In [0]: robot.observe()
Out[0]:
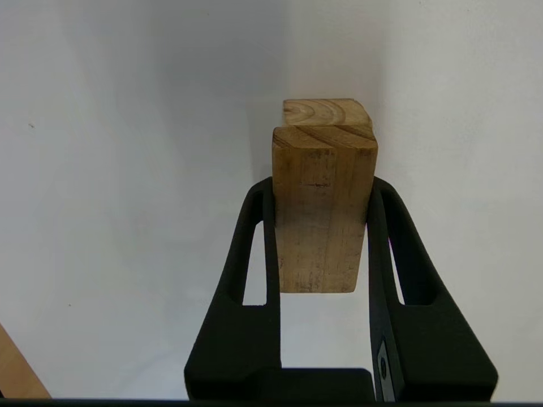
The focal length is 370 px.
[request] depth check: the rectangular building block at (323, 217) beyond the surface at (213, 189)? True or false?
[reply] False
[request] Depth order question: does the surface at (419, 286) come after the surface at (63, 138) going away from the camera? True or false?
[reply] False
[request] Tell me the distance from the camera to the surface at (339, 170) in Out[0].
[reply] 113 mm, roughly.
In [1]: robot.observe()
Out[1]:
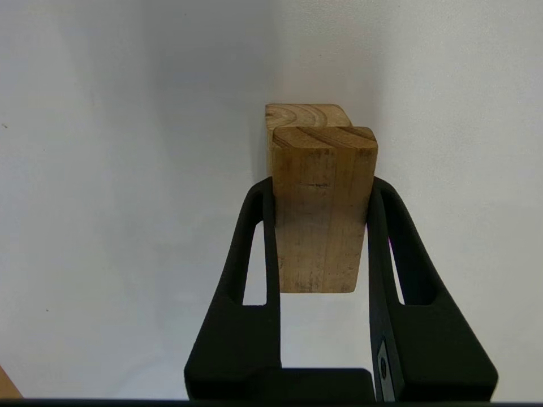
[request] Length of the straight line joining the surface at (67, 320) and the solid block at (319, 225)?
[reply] My estimate is 150 mm.
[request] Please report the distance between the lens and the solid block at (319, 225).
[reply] Maybe 123 mm.
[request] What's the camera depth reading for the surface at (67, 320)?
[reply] About 192 mm.
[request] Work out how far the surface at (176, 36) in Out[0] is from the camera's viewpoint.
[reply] Maybe 131 mm.
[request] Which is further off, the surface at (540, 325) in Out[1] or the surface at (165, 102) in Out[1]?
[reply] The surface at (540, 325) in Out[1] is deeper.
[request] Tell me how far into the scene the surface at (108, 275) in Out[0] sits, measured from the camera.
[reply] Approximately 185 mm.
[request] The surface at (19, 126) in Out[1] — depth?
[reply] It's 142 mm away.
